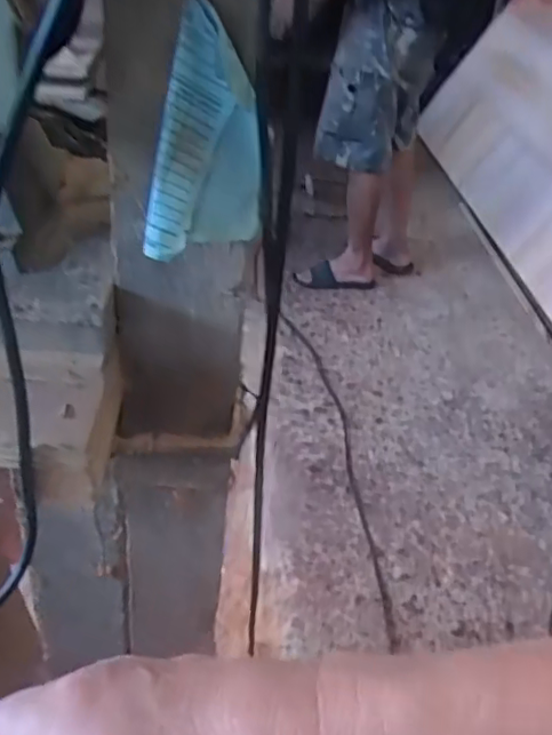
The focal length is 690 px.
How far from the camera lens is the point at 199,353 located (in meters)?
0.512

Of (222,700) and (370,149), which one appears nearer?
(222,700)

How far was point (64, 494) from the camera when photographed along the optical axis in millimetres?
437

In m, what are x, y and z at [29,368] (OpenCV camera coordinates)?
(-0.159, 0.001, 0.451)

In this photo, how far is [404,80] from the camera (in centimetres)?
179.2

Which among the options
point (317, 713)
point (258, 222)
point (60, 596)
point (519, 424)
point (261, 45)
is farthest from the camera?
point (519, 424)

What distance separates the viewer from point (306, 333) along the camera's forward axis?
1940mm

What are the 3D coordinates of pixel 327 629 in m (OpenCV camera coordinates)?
(0.090, 0.457, 1.203)

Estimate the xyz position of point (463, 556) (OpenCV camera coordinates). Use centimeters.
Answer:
(37.9, 38.1, 138.7)

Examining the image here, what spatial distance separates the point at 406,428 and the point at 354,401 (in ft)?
0.479

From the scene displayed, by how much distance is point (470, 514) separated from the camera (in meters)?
1.474

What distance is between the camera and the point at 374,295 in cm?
211.5

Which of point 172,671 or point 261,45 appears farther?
point 261,45

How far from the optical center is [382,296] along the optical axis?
211.1 centimetres

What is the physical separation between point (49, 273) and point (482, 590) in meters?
1.138

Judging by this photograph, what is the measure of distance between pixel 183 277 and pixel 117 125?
4.13 inches

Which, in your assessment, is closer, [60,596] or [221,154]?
[221,154]

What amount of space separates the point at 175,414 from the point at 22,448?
0.502ft

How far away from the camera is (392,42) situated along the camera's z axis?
1.687 metres

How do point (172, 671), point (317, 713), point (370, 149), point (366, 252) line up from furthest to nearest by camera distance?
point (366, 252) → point (370, 149) → point (172, 671) → point (317, 713)

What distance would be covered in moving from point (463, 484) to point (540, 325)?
2.482 feet

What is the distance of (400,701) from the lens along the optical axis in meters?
0.228

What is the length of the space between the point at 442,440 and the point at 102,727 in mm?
1495
